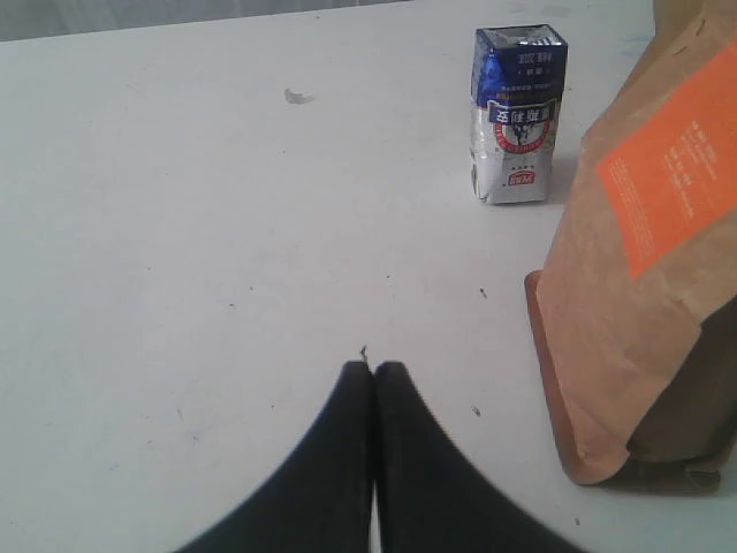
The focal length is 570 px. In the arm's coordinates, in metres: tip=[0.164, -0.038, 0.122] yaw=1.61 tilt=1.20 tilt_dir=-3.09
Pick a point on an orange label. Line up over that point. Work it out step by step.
Orange label: pixel (673, 184)
Spot straight below the gripper: below the image
Gap right in the image: about 0.097 m
Gap up in the image: about 0.086 m
Image right, in the arm's axes = (cos(yaw), sin(yaw)) = (cos(1.61), sin(1.61)) = (-0.039, 0.999)
Image up, in the arm's axes = (-sin(yaw), cos(yaw)) = (-0.999, -0.039)
Move = gap right * image right + gap up * image up = 0.097 * (-0.039, 0.999) + 0.086 * (-0.999, -0.039) = (-0.090, 0.094) m
New position = tip + move = (0.164, -0.038) + (-0.090, 0.094) = (0.074, 0.056) m
Length of the move = sqrt((-0.090)^2 + 0.094^2) = 0.130 m
Already lined up (within 0.02 m)? 0.130 >= 0.02, so no
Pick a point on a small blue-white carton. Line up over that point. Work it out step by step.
Small blue-white carton: pixel (517, 115)
Spot straight below the gripper: below the image
Gap right in the image: about 0.084 m
Gap up in the image: about 0.232 m
Image right, in the arm's axes = (cos(yaw), sin(yaw)) = (cos(1.61), sin(1.61)) = (-0.039, 0.999)
Image up, in the arm's axes = (-sin(yaw), cos(yaw)) = (-0.999, -0.039)
Move = gap right * image right + gap up * image up = 0.084 * (-0.039, 0.999) + 0.232 * (-0.999, -0.039) = (-0.235, 0.075) m
New position = tip + move = (0.164, -0.038) + (-0.235, 0.075) = (-0.071, 0.037) m
Length of the move = sqrt((-0.235)^2 + 0.075^2) = 0.247 m
Already lined up (within 0.02 m)? 0.247 >= 0.02, so no
